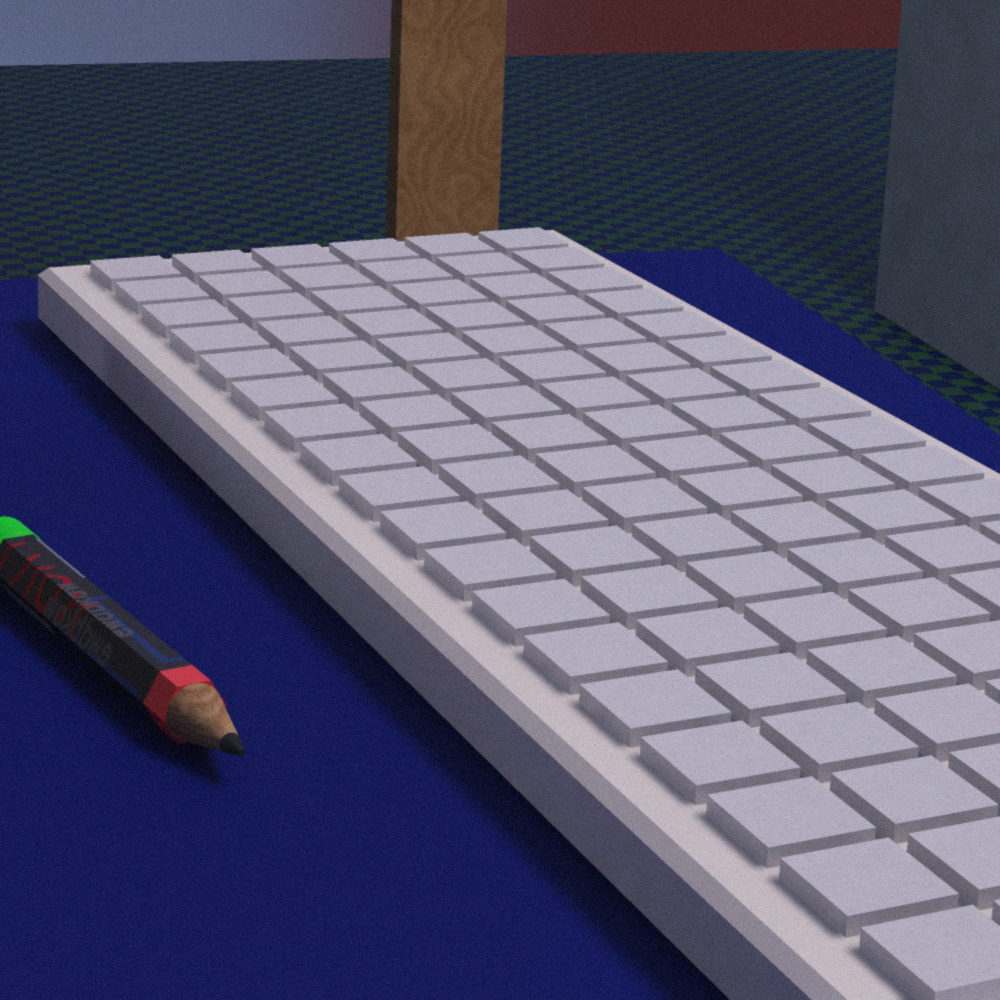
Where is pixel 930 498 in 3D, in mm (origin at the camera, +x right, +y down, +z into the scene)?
(76, 0, 465)

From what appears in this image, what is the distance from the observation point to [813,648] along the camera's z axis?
401 mm

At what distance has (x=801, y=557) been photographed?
17.06 inches

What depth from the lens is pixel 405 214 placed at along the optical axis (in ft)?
7.04

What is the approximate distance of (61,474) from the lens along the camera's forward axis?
1.666 feet

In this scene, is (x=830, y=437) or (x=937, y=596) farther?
(x=830, y=437)

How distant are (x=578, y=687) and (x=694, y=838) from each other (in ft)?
0.15

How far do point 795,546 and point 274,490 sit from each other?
9.3 cm

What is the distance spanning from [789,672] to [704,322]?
0.19 metres

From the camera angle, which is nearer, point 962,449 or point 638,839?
point 638,839

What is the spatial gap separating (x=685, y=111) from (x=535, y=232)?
13.120ft

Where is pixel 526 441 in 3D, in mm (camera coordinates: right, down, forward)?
(5, -11, 484)

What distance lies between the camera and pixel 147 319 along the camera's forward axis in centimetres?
55.6

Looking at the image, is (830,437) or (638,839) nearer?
(638,839)

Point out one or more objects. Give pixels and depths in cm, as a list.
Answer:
- pencil (114, 642): 40.9 cm

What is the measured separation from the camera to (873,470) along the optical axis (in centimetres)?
48.1

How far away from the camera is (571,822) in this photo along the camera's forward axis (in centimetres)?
36.6

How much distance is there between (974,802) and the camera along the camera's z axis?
0.35 metres
